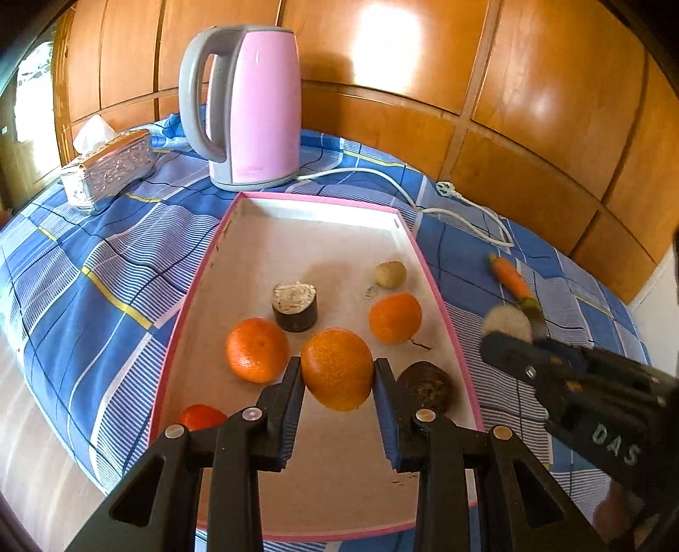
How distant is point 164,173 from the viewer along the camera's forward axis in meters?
0.362

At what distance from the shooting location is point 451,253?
1.021ft

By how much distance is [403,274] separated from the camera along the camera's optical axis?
0.757 ft

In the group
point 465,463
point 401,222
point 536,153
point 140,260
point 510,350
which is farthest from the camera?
point 536,153

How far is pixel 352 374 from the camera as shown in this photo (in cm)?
10.5

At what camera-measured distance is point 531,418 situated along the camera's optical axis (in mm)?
166

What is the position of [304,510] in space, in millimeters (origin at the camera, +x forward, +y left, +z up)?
(108, 18, -118)

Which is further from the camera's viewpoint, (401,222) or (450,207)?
(450,207)

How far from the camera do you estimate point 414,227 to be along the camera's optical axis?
32.0 cm

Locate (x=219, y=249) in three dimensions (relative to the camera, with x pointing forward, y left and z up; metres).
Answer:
(0.212, 0.104, 0.041)

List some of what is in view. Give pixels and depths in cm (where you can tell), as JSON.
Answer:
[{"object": "pink kettle", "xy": [255, 106], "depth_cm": 24.8}, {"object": "small tan fruit", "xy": [391, 274], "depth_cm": 22.6}, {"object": "white cord", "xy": [460, 218]}, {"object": "red fruit", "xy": [200, 416], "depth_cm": 11.2}, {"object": "pink-rimmed tray", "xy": [314, 204], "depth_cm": 28.0}, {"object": "tissue box", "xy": [108, 170]}]

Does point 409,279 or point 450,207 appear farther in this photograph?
point 450,207

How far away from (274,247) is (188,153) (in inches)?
15.08

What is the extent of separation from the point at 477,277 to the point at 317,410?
25.1 cm

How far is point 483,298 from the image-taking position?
0.877 feet

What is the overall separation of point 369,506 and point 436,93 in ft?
1.843

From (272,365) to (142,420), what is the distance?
101mm

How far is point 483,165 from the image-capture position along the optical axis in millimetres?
405
